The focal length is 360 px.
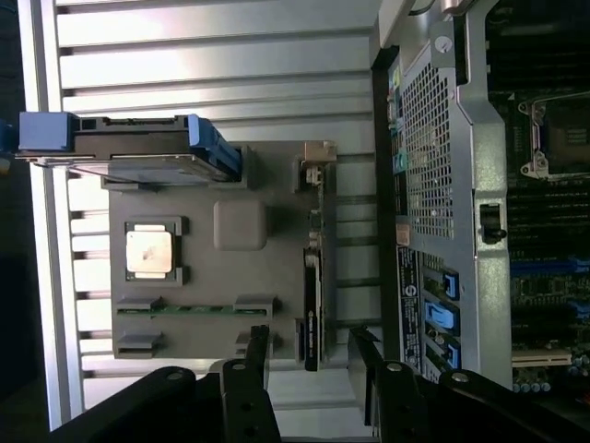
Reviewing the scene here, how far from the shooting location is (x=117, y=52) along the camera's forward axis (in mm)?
352

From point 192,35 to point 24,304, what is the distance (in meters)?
1.264

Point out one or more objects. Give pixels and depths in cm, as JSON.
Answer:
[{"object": "gpu", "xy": [313, 277], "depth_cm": 27.1}]

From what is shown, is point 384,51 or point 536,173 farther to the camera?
point 536,173

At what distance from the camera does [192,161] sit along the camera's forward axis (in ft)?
0.682

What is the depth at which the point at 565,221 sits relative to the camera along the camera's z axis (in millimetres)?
324

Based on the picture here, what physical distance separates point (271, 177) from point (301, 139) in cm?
4.7

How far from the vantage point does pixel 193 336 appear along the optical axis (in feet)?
1.143

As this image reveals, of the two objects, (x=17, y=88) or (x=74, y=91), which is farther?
(x=17, y=88)

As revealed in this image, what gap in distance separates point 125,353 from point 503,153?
33.4 centimetres

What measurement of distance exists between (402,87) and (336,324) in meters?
0.221

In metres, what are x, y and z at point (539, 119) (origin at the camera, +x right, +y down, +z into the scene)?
(0.220, -0.095, 0.321)

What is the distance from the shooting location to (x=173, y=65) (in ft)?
1.150

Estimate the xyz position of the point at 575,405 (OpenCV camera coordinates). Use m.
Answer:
(0.244, 0.156, 0.311)

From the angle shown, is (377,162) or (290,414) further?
(290,414)

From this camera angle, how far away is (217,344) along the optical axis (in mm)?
347

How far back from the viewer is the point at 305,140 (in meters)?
0.344

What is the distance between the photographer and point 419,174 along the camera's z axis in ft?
0.859
